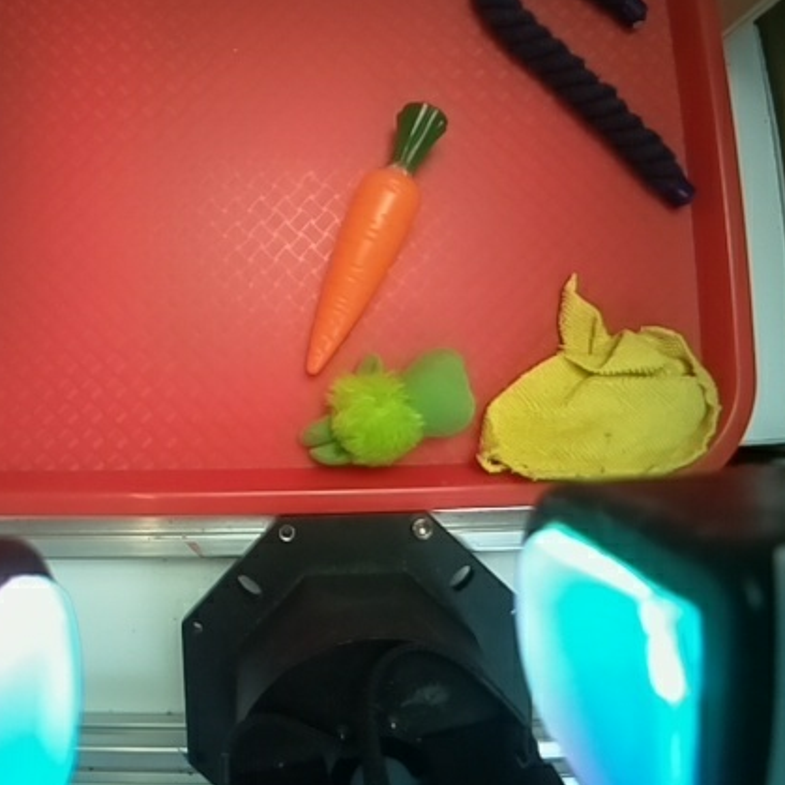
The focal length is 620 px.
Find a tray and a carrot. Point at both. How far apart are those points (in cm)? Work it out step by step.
Tray: pixel (107, 480), depth ≈ 27.7 cm
Carrot: pixel (368, 248), depth ≈ 27.0 cm
Offset across the image ≈ 15.6 cm
Depth offset = 27.7 - 27.0 = 0.7 cm
Total distance = √(offset across the image² + depth offset²) = √(15.6² + 0.7²) = 15.6 cm
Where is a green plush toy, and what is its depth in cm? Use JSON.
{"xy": [386, 414], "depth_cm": 25.7}
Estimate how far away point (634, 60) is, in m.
0.300
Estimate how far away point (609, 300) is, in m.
0.292
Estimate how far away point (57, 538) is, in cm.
28.2
